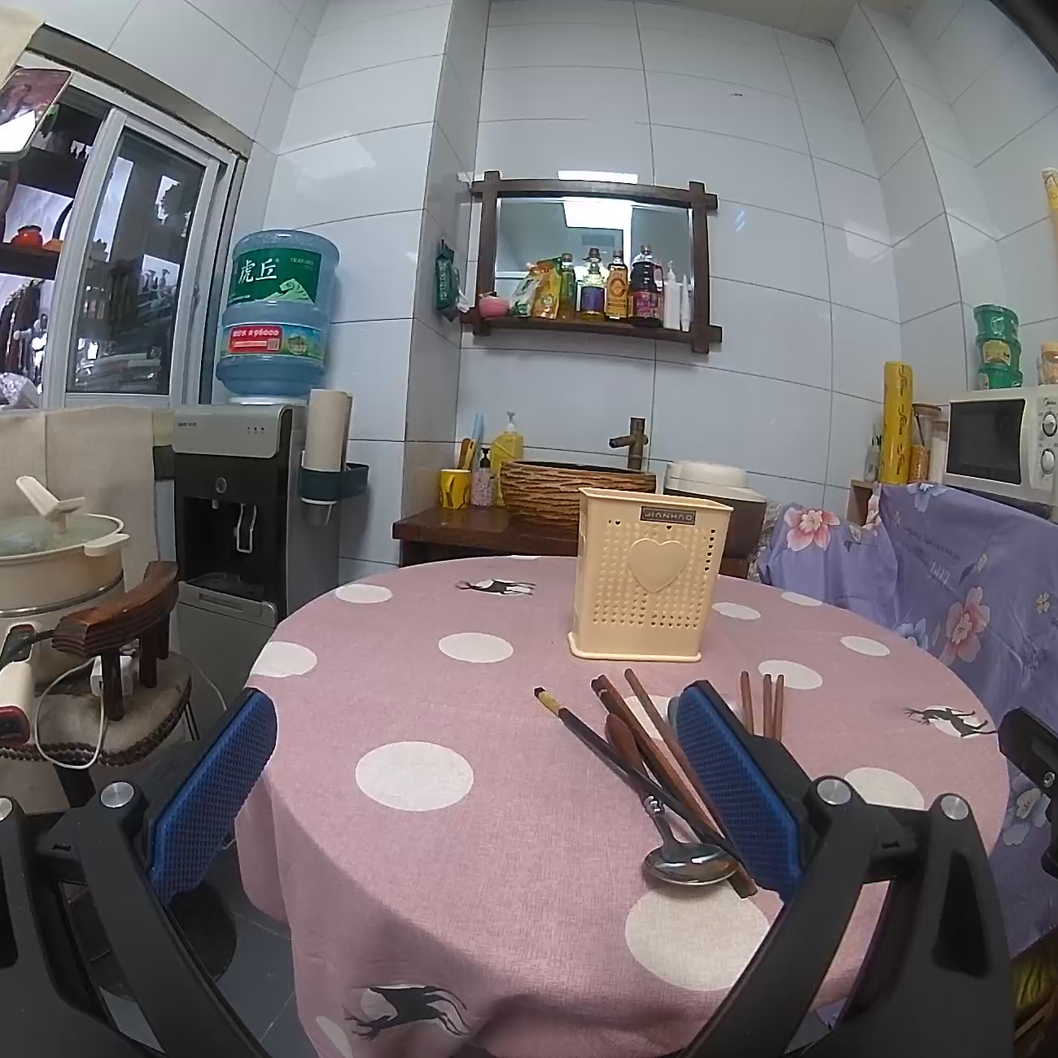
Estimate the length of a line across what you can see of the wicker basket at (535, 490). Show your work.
Physical size: about 13.4 cm
Edge pixels: (573, 526), (579, 464)
Size in pixels = sqrt((579 - 573)^2 + (526 - 464)^2) = 62 px
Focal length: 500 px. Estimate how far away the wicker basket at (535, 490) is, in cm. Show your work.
Distance from the camera = focal length * physical size / size in pixels = 500 * 13.4 / 62 = 108.1 cm
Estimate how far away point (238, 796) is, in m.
0.084
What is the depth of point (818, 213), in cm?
107.6
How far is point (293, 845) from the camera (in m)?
0.223
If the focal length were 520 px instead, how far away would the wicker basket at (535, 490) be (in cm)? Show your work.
Distance from the camera = focal length * physical size / size in pixels = 520 * 13.4 / 62 = 112.4 cm
